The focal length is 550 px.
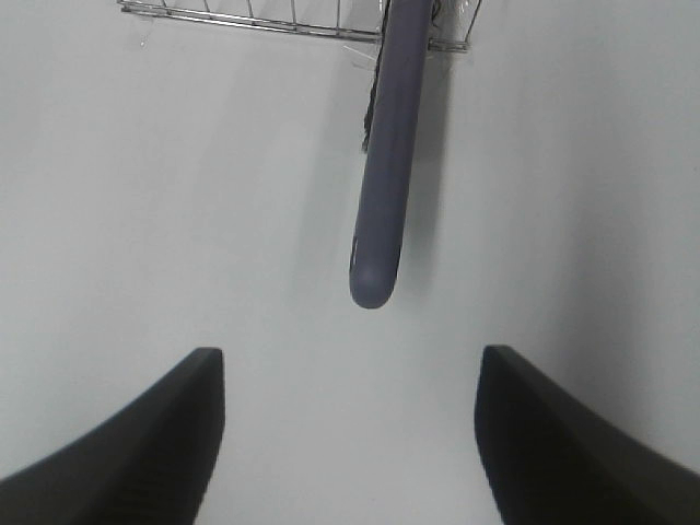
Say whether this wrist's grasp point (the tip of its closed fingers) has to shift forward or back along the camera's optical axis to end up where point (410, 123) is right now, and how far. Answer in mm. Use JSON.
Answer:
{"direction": "forward", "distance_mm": 212}

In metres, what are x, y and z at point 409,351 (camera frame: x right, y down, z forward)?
(0.047, 0.085, 0.430)

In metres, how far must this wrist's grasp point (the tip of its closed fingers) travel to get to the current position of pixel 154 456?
0.049

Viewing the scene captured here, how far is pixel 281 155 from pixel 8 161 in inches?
8.68

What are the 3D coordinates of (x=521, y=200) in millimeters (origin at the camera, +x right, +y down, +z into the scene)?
(141, -35, 454)

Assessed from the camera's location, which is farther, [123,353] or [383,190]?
[123,353]

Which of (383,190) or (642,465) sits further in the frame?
(383,190)

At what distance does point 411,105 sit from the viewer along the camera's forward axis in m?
0.335

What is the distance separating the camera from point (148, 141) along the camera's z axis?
45.5 cm

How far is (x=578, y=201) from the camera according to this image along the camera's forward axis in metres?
0.455

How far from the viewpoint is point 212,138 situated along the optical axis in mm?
457

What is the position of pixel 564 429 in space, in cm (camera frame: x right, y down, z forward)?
(3.3, 2.8, 8.4)

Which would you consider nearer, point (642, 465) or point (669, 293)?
point (642, 465)

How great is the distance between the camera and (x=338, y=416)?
0.421 m

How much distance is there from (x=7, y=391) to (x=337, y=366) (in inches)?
9.86

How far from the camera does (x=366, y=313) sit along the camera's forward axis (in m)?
0.435

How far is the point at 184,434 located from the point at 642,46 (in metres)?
0.520

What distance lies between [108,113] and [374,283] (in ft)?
0.957

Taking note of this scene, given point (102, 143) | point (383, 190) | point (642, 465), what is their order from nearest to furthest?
1. point (642, 465)
2. point (383, 190)
3. point (102, 143)

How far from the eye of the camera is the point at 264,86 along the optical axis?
0.466 metres

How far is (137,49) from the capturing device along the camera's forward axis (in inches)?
18.44

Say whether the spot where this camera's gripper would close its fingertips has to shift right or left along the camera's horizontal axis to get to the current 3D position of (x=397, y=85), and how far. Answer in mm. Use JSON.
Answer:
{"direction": "right", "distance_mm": 29}

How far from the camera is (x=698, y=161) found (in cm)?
46.3

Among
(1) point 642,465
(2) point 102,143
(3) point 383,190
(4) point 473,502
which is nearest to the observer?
(1) point 642,465

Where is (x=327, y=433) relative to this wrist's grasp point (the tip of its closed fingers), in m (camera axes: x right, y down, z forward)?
(-0.018, 0.114, 0.298)

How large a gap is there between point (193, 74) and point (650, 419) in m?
0.460

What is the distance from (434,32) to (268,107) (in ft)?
0.519
